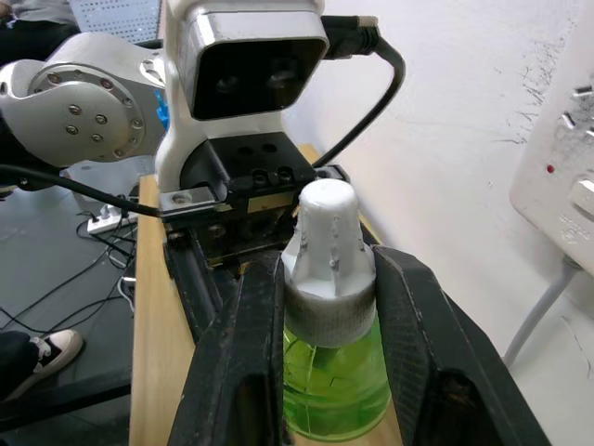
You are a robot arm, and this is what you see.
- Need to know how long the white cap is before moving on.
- 1.7 inches
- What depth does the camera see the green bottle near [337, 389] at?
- 4.1 inches
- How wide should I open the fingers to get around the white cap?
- 0.9 inches
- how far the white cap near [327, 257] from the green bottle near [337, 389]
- 1.7 inches
